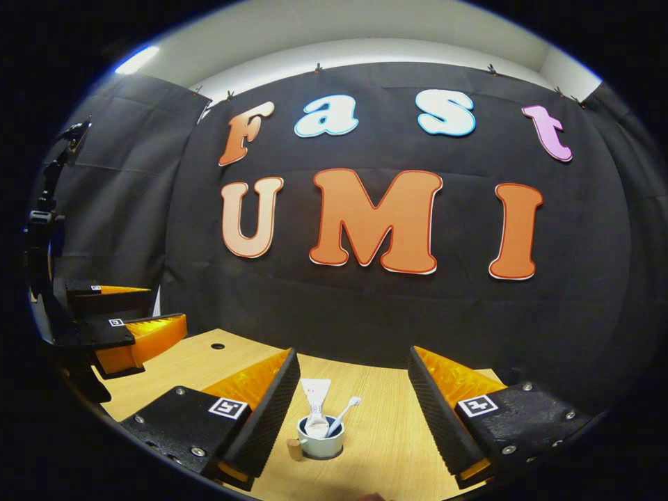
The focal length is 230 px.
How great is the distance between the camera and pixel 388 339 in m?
0.61

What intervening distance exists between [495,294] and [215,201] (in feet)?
3.52

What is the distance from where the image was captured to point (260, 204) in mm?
764

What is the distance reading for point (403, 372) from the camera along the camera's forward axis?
0.59 meters

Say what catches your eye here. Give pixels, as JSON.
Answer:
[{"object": "toothpaste", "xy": [316, 401]}, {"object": "wooden desktop", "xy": [383, 431]}, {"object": "cup", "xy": [321, 444]}]

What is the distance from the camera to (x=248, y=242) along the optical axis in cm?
78.4

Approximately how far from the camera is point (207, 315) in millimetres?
815

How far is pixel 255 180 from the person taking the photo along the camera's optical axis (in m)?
0.78

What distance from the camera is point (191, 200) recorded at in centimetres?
89.0

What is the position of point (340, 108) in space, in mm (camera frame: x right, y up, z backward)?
(13, 587, -665)

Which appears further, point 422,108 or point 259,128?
point 259,128

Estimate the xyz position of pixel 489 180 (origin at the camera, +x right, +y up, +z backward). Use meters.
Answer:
(0.432, 0.230, -0.490)

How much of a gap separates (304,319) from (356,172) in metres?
0.56

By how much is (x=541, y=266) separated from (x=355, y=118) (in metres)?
0.79

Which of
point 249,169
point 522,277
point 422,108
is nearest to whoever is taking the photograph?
point 522,277

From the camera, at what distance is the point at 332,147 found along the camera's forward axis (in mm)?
670

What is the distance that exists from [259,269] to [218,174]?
0.52 m

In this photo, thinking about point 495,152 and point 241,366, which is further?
point 241,366
